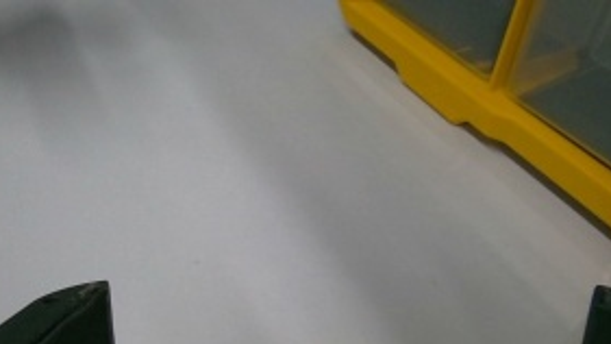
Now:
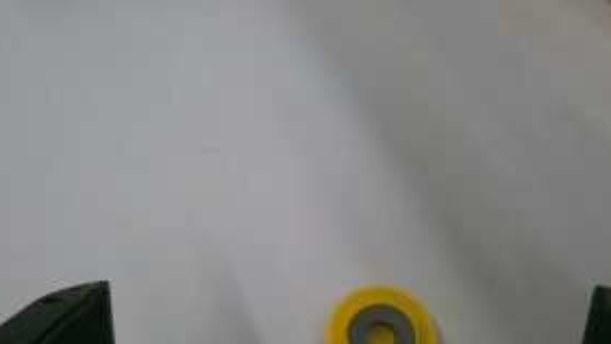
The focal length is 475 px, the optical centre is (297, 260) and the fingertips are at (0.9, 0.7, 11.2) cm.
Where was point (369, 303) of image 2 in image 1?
out of view
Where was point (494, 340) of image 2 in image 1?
out of view
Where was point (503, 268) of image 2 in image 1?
[418, 343]
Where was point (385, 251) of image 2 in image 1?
[329, 333]
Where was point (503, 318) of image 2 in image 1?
out of view
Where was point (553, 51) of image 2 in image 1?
[448, 182]
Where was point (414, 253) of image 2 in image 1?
[351, 334]
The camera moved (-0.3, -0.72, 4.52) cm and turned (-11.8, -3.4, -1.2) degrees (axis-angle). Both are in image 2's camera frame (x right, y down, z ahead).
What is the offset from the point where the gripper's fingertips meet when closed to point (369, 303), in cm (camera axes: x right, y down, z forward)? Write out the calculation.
Same point in image 1: out of view, so can't triangulate
Depth by eye ~ 13.5 cm
Right of the camera = (x - centre x) * depth / focal length = (369 - 297) * 13.5 / 475 = 2.0 cm
Down from the camera = (y - centre y) * depth / focal length = (303 - 260) * 13.5 / 475 = 1.2 cm
From the fingertips = (right, down, depth) - fingertips = (2.0, 1.2, 13.5) - (0.9, 0.7, 11.2) = (1.1, 0.5, 2.3) cm
If I closed now, would that point be between the fingertips? no
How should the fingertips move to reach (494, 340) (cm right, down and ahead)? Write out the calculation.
Same point in image 1: out of view, so can't triangulate
Depth by eye ~ 13.0 cm
Right of the camera = (x - centre x) * depth / focal length = (494 - 297) * 13.0 / 475 = 5.4 cm
Down from the camera = (y - centre y) * depth / focal length = (340 - 260) * 13.0 / 475 = 2.2 cm
From the fingertips = (right, down, depth) - fingertips = (5.4, 2.2, 13.0) - (0.9, 0.7, 11.2) = (4.5, 1.5, 1.8) cm
If I closed now, would that point be between the fingertips? no
